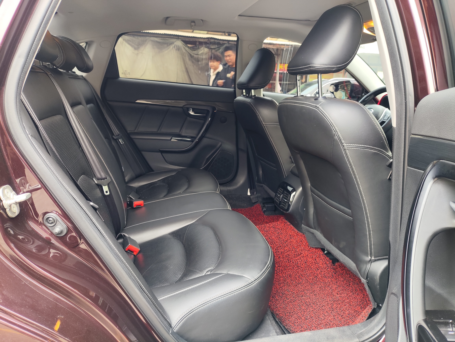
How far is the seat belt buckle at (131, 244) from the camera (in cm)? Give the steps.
Opposite edges: (123, 241), (139, 250)
True span ≈ 6.9 cm
Apparent span = √((139 − 123)² + (250 − 241)²) = 18 px
Focal length ≈ 320 px
Depth = focal length × true span ÷ apparent span = 320 × 6.9 ÷ 18 = 122.7 cm
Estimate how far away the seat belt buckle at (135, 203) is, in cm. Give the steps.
Opposite edges: (128, 203), (143, 202)
True span ≈ 7.3 cm
Apparent span = √((143 − 128)² + (203 − 202)²) = 15 px
Depth = focal length × true span ÷ apparent span = 320 × 7.3 ÷ 15 = 155.7 cm
